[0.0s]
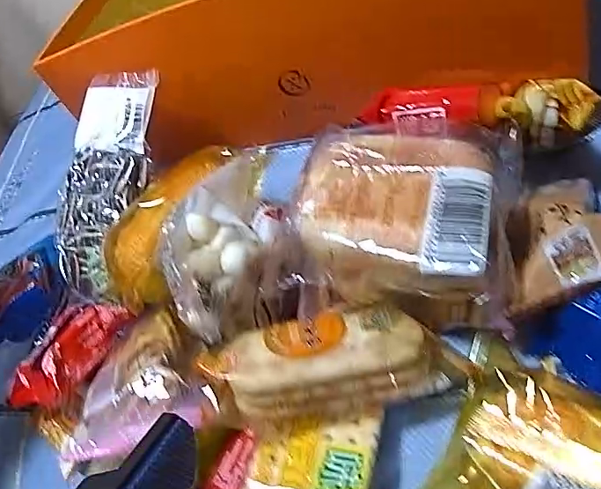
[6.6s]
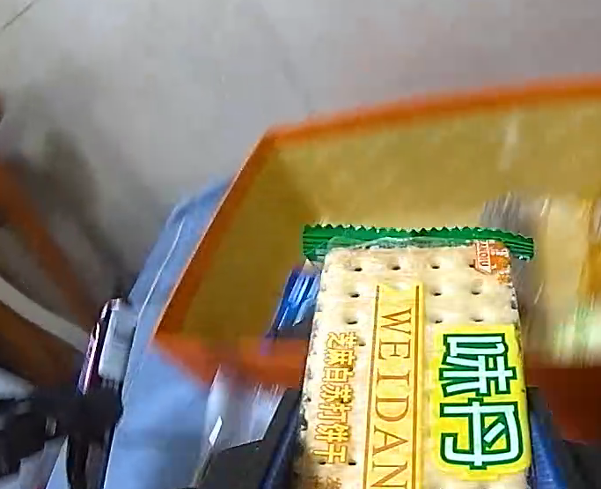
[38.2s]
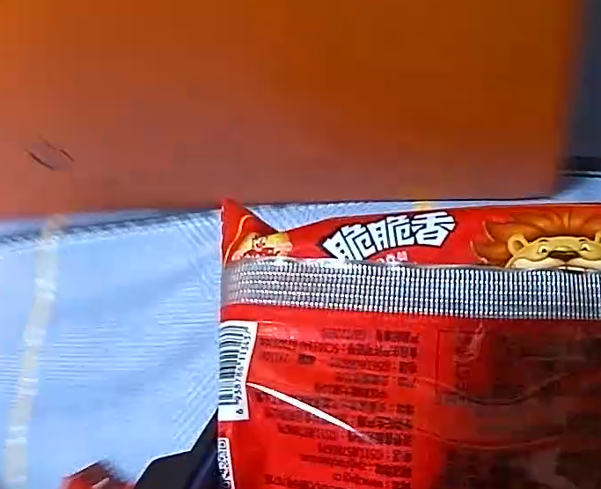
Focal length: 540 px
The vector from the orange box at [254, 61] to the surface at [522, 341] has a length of 8.7 centimetres.
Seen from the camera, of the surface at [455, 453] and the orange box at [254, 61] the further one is the orange box at [254, 61].
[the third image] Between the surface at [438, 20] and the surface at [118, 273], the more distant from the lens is the surface at [118, 273].
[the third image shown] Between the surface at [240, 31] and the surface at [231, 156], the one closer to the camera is the surface at [240, 31].
